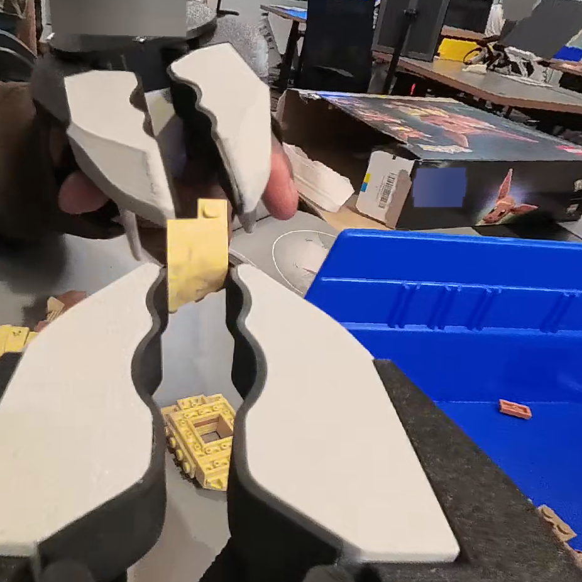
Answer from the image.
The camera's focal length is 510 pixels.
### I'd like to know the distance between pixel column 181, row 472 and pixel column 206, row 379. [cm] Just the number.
6.8

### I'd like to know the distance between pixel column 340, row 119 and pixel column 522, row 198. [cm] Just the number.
21.1

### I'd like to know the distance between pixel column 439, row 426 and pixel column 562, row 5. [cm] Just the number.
328.3

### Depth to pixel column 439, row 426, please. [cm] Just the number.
8.7

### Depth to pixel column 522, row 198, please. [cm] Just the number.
59.7

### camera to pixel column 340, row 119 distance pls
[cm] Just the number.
60.4

